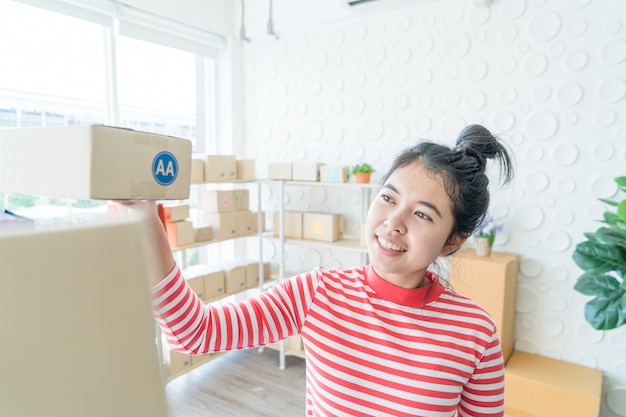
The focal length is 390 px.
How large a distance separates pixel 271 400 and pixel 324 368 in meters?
1.89

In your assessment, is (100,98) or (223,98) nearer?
(100,98)

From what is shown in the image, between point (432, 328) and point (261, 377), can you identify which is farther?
point (261, 377)

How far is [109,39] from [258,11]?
45.7 inches

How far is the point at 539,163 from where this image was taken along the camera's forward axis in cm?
219

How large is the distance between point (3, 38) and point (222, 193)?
1.46 meters

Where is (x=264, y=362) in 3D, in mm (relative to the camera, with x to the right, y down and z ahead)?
(-365, 1160, 2965)

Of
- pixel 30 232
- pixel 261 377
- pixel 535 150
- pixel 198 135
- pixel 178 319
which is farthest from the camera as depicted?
pixel 198 135

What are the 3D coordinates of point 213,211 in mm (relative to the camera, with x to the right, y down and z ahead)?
(-703, 21, 2779)

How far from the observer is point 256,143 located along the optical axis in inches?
130

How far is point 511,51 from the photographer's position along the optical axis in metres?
2.22

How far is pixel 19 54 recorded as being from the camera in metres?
2.15

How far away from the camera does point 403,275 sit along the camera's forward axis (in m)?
0.86

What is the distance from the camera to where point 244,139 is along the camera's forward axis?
3.38 metres

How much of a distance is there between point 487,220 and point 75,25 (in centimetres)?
269

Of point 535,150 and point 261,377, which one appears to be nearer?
point 535,150

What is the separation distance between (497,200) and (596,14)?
105cm

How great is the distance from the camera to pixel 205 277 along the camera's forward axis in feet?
8.74

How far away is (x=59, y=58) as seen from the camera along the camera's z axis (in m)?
2.32

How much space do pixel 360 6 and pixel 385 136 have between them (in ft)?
2.73

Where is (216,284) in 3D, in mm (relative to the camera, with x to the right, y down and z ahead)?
(-676, 532, 2756)

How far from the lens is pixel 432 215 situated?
0.82 metres

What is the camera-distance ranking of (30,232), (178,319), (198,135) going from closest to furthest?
1. (30,232)
2. (178,319)
3. (198,135)
